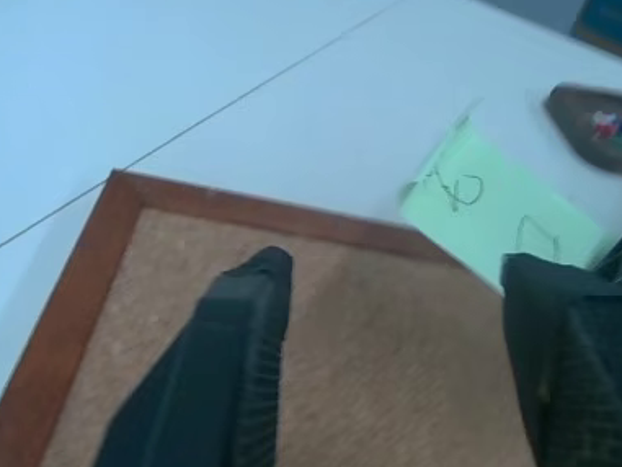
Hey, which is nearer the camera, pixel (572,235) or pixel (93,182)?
pixel (572,235)

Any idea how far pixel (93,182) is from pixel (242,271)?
0.217 m

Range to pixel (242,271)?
0.093 m

